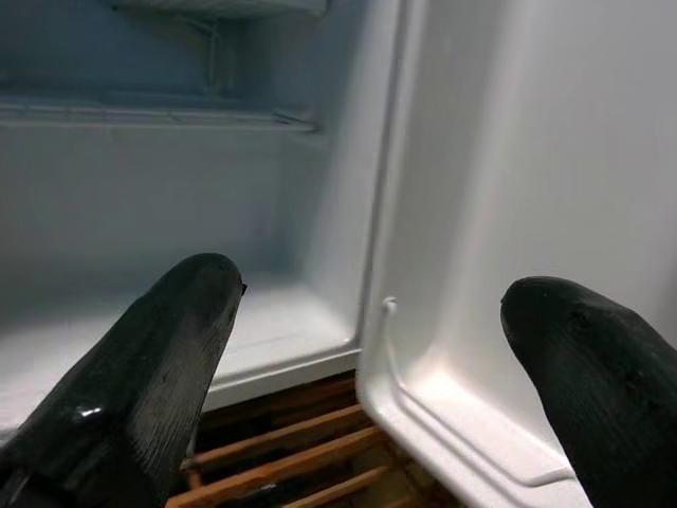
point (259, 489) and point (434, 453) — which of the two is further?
point (259, 489)

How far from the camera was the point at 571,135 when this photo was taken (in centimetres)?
22.5

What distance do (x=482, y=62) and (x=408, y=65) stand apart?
5.2cm

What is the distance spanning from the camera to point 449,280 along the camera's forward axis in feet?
0.94

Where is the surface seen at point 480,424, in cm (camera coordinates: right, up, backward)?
(8.9, -10.9, -26.3)

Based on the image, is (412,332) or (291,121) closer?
(412,332)

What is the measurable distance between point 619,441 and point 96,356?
80 millimetres

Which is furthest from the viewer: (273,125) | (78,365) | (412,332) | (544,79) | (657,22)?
(273,125)

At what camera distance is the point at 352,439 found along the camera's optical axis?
0.34 m

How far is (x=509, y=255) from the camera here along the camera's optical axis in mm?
264

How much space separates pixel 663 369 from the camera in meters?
0.06

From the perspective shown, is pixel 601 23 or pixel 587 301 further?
pixel 601 23

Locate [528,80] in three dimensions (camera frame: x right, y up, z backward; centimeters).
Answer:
(10.6, 9.4, -23.6)

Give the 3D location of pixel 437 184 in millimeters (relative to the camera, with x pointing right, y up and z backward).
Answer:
(59, 38, -251)

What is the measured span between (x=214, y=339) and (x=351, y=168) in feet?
0.99

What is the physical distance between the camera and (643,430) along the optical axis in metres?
0.06

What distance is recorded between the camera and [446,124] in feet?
0.79

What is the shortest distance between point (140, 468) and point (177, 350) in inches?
0.66

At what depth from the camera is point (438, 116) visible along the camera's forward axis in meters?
0.23

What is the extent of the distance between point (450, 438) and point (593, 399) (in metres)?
0.21

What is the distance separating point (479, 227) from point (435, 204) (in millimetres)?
39

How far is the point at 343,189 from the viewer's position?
0.39 m

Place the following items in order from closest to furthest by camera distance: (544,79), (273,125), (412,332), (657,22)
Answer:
(657,22) → (544,79) → (412,332) → (273,125)
